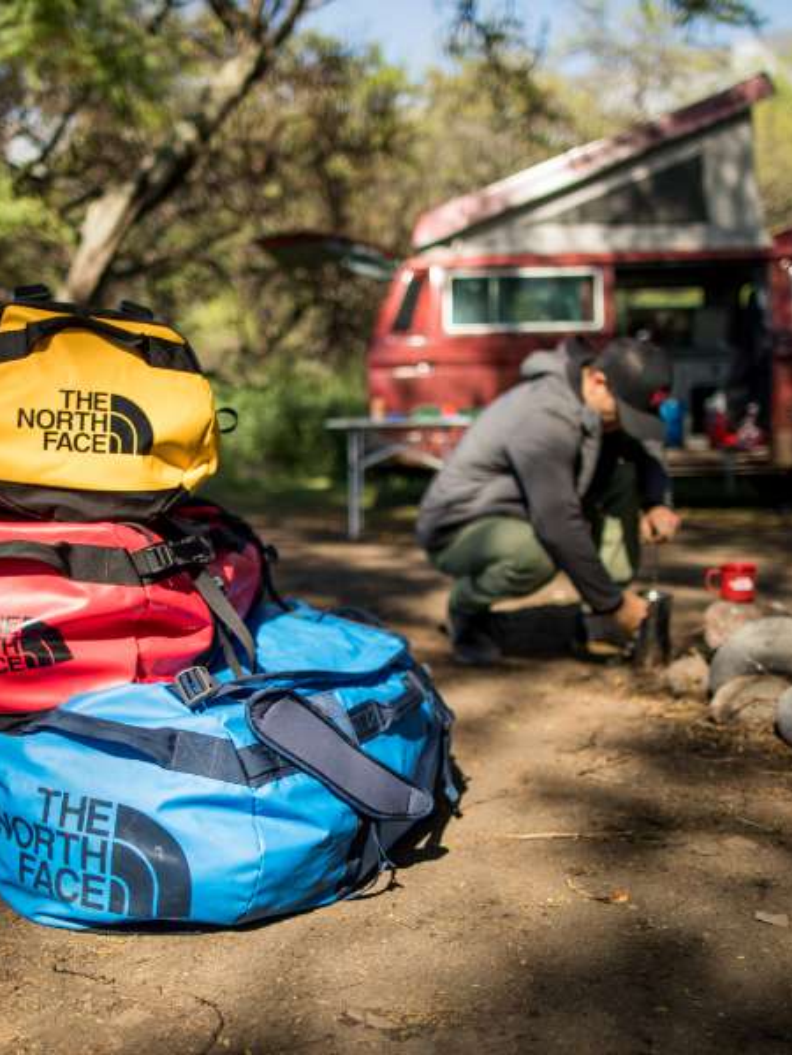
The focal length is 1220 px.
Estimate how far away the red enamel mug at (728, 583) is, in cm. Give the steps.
Endpoints: (705, 583), (757, 583)
Actual span ≈ 22.4 cm
Apparent span = 757 - 705 = 52 px
Depth = focal length * actual span / apparent span = 1220 * 22.4 / 52 = 525.5 cm
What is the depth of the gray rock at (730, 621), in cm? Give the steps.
Endpoints: (705, 646), (760, 606)
Actual span ≈ 27.9 cm
Apparent span = sqrt((760 - 705)^2 + (646 - 606)^2) = 68 px
Depth = focal length * actual span / apparent span = 1220 * 27.9 / 68 = 500.6 cm
